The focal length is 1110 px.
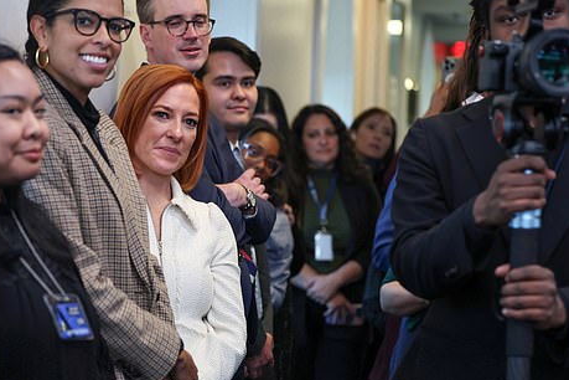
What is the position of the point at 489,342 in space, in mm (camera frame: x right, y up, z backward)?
(369, -274, -1997)

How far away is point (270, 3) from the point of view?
5865mm

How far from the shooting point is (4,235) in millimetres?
1922

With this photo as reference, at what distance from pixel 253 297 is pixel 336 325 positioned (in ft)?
5.20

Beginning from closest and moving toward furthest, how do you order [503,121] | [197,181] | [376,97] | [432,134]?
[503,121] < [432,134] < [197,181] < [376,97]

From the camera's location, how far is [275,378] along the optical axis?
12.5ft

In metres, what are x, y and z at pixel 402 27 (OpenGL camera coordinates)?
(1.37, 1.88, -12.95)

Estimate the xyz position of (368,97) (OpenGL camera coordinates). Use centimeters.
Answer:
(84, 92, -1101)

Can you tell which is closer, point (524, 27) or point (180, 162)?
point (524, 27)

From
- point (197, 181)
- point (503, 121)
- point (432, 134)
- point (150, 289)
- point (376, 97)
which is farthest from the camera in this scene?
point (376, 97)

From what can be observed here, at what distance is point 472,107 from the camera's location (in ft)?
6.92

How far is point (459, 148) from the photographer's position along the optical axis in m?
2.05

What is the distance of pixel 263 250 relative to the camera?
12.5 feet

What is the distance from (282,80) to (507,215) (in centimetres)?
482

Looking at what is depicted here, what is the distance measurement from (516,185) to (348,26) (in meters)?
8.39

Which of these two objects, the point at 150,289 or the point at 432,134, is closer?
the point at 432,134

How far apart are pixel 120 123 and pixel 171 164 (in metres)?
0.19

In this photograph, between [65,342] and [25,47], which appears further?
[25,47]

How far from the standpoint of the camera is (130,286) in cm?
246

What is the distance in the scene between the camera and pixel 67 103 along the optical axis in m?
2.54

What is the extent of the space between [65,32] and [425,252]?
1145 millimetres

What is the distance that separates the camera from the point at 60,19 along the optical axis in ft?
8.67

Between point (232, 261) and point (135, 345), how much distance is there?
635 millimetres
